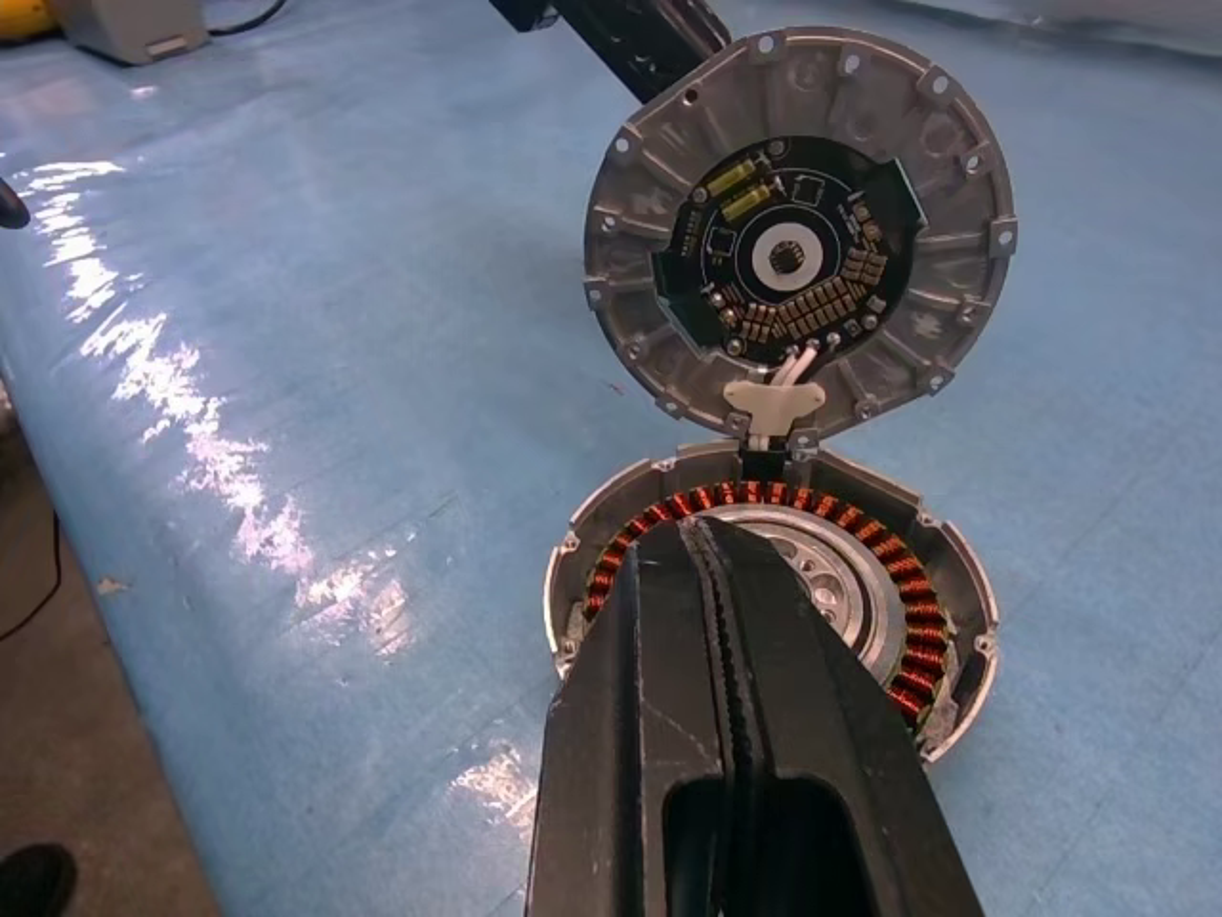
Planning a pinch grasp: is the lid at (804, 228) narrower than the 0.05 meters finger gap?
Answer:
no
